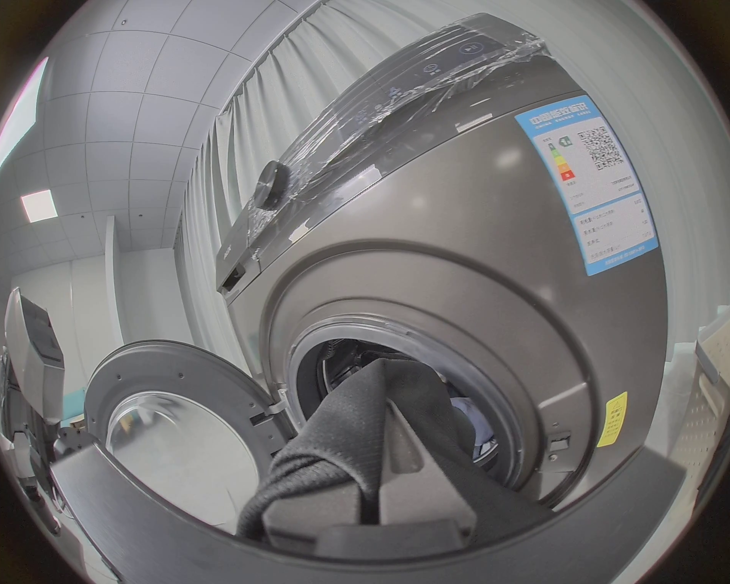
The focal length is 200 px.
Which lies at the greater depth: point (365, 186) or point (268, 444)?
Point (268, 444)
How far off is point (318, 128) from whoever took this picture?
16.2 cm
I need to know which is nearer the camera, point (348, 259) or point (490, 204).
Point (490, 204)
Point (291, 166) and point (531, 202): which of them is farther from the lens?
Point (291, 166)
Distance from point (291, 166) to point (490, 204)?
19.6 cm
